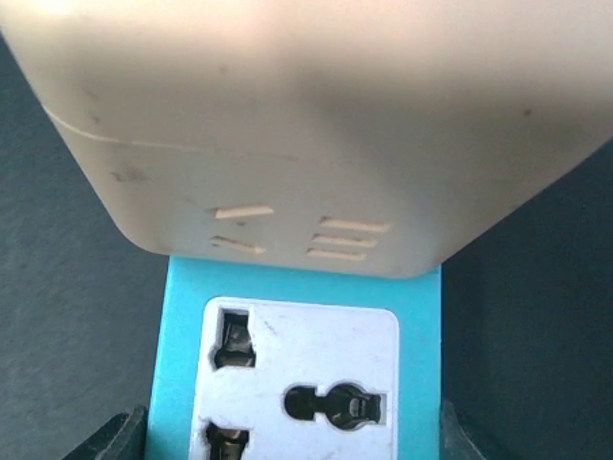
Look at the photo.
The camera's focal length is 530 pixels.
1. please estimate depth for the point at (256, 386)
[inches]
3.5 in
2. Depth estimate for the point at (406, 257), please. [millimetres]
81 mm
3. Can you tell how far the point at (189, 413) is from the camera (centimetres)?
8.6 cm
